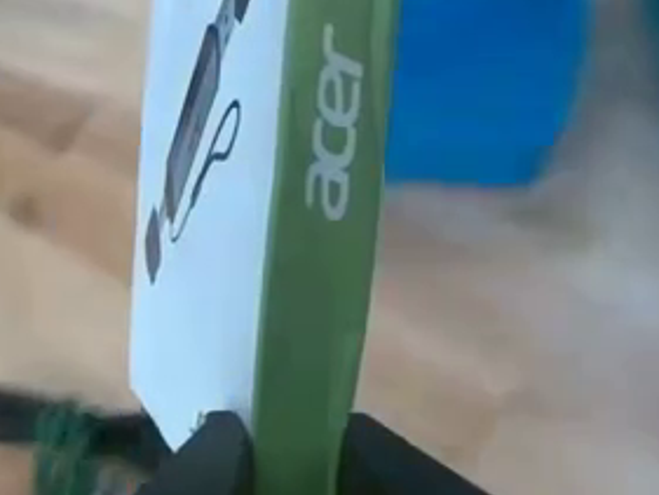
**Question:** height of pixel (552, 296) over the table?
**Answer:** 0.000 m

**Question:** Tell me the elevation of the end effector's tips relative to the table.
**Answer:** 0.175 m

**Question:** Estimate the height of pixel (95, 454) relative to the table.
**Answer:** 0.023 m

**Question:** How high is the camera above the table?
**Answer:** 0.276 m

